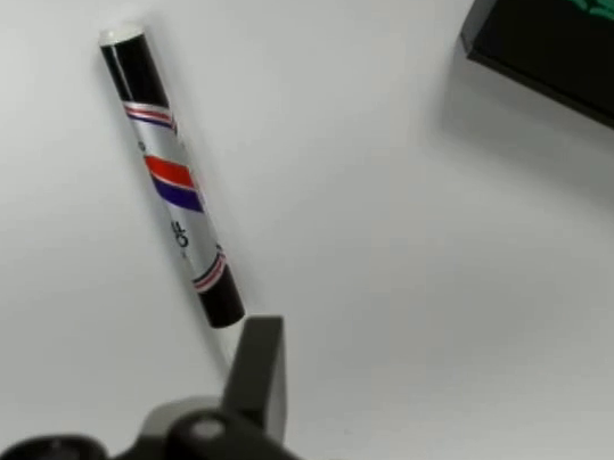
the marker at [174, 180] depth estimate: 0.309 metres.
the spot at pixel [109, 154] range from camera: 0.321 metres.
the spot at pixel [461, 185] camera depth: 0.315 metres.
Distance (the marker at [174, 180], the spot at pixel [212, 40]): 0.052 metres.
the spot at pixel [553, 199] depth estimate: 0.315 metres.
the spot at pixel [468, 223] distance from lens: 0.321 metres.
